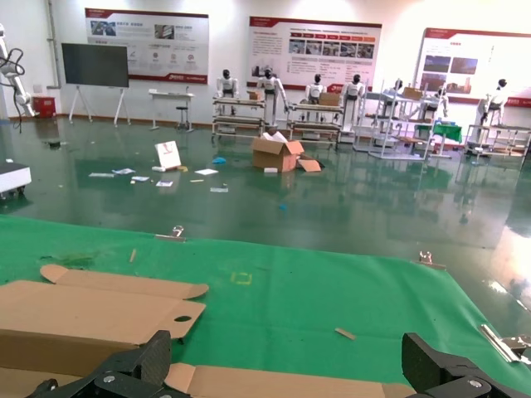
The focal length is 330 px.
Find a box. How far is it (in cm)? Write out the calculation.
Location: (270, 153)
Edges: (253, 153), (296, 157)
Apparent size = √((296 − 253)² + (157 − 153)²) = 43 px
True size ≈ 58.5 cm
Distance = focal length × true size / apparent size = 330 × 58.5 / 43 = 449.0 cm
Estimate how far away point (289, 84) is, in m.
5.598
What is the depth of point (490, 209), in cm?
353.6
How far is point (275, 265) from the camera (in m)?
0.684
